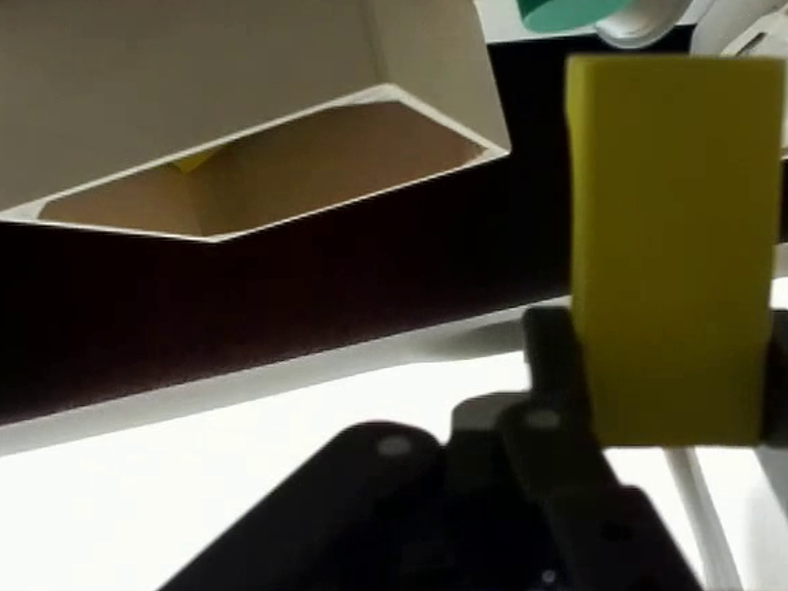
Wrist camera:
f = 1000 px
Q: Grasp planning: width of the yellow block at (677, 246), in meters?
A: Approx. 0.03 m
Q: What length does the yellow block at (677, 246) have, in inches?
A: Approx. 2 in
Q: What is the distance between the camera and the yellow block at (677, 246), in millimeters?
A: Approx. 148 mm
